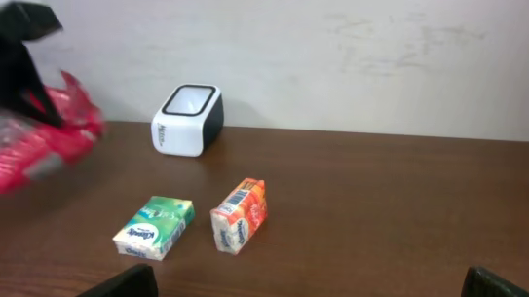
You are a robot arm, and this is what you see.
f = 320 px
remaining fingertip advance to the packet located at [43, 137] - 0.21 meters
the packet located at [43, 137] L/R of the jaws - left
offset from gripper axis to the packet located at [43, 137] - left 0.25 meters; down 0.03 meters
